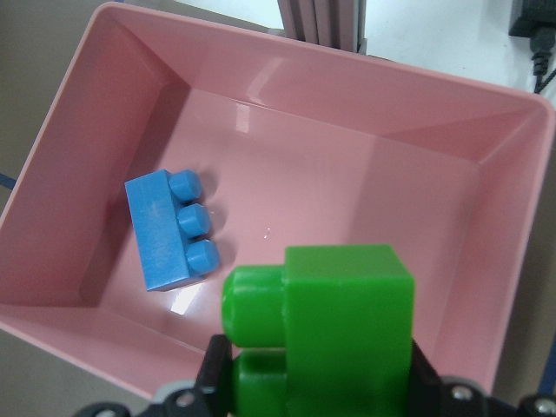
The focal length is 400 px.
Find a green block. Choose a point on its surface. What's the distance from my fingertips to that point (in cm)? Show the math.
Where the fingertips would meet: pixel (309, 353), depth ≈ 16.0 cm
Green block: pixel (334, 307), depth ≈ 11.5 cm
Ahead = object depth - fingertip depth = 11.5 - 16.0 = -4.5 cm
Right of the fingertips ≈ 0.4 cm
Down from the fingertips ≈ -2.9 cm
Distance = sqrt(ahead^2 + right^2 + down^2) = sqrt((-4.5)^2 + 0.4^2 + (-2.9)^2) = 5.4 cm
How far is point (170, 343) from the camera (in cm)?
33.3
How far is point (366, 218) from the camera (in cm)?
33.7
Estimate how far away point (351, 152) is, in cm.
35.1
